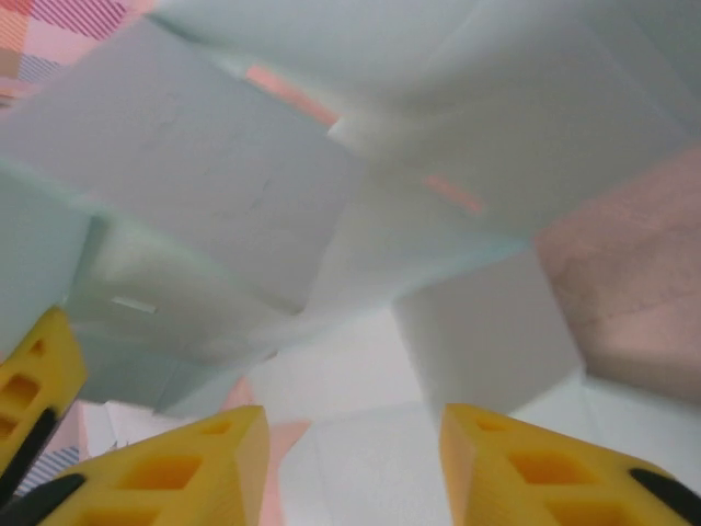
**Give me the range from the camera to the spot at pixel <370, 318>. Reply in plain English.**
Estimated at 187 mm.

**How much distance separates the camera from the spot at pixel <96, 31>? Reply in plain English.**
Roughly 525 mm from the viewpoint.

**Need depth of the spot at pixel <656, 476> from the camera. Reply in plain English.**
Close to 61 mm.

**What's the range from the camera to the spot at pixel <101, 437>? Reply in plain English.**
Roughly 524 mm.

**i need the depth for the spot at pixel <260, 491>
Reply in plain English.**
Around 88 mm.

